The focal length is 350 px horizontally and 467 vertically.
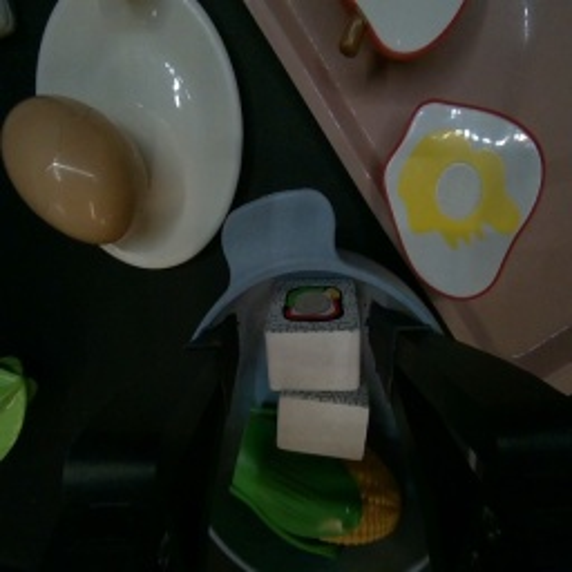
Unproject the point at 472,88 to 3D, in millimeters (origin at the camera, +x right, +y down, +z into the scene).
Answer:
(82, -65, 151)

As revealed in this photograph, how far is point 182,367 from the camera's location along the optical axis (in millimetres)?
101

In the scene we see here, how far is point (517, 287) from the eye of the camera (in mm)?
171

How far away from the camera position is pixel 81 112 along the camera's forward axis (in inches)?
6.14

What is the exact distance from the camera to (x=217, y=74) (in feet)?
0.526

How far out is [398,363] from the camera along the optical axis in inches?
4.61

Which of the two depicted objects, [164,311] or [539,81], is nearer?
[539,81]

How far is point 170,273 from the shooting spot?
0.202 meters

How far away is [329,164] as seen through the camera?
17.3 centimetres

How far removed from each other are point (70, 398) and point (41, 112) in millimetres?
154

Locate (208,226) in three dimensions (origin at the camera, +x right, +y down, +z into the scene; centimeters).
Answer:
(-3.9, -2.3, 18.0)

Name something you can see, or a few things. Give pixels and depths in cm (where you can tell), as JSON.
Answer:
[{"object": "white plate", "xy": [168, 92], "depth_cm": 17.1}, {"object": "pink tray", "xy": [445, 70], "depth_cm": 15.1}, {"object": "fried-egg dish", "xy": [470, 182], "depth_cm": 14.0}, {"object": "pale teal-grey bowl", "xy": [311, 244]}, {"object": "brown egg", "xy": [65, 168], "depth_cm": 14.8}]

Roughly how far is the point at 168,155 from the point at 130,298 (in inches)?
2.87

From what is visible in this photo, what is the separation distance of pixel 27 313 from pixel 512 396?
267mm

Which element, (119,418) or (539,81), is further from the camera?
(539,81)

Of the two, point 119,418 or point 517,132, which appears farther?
point 517,132

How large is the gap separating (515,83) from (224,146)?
130 millimetres

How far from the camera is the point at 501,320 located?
176mm
